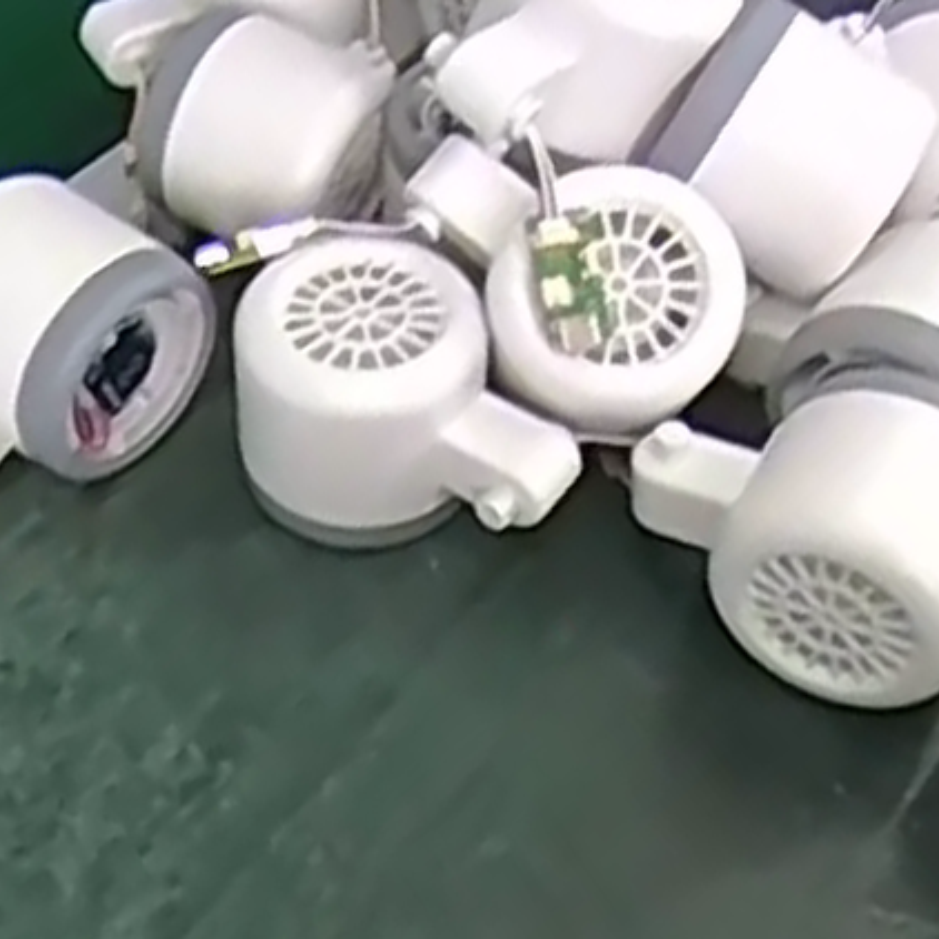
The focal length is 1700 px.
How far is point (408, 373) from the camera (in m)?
0.377
